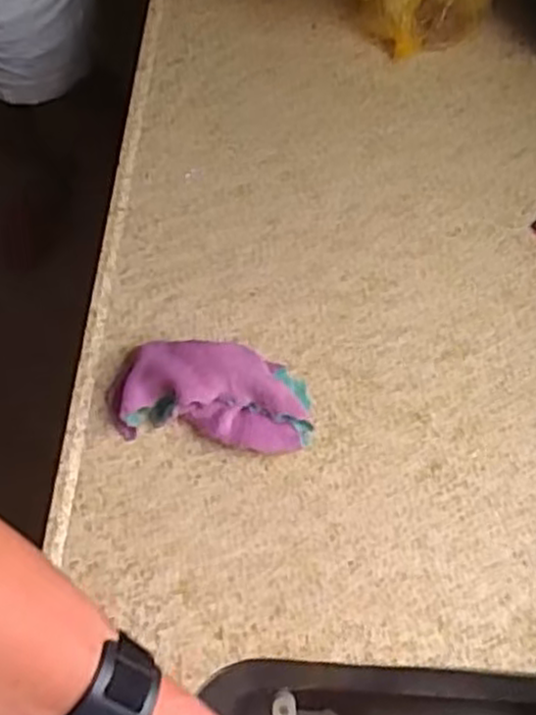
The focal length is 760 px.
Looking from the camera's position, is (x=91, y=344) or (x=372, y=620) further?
(x=91, y=344)

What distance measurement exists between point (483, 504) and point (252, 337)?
0.743ft

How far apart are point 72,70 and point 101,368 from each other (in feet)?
1.73

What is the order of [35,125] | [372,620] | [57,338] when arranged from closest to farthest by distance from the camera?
[372,620] → [35,125] → [57,338]

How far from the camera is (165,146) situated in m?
0.71

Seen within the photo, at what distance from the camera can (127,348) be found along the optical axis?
0.64 m

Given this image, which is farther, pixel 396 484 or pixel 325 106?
pixel 325 106

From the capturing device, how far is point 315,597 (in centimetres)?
55.5

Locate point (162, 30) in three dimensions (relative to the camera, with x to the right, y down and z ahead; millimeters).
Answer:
(-108, -333, 763)

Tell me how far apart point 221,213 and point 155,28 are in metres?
0.23

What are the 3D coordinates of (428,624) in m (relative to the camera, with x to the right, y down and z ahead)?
(0.115, 0.189, 0.543)

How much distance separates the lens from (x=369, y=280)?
2.114 ft

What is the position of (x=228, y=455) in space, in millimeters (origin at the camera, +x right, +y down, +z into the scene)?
(-30, 76, 597)

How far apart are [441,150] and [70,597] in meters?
0.50

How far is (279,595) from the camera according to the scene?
0.56m

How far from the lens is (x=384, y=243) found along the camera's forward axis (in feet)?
2.15

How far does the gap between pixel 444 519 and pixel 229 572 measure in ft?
0.54

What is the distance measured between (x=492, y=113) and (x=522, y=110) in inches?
1.19

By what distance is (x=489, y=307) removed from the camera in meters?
0.63

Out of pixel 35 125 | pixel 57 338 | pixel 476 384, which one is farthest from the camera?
pixel 57 338

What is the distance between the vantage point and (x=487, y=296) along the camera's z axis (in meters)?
0.63

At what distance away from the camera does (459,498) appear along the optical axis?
574 mm

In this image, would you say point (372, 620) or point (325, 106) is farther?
point (325, 106)
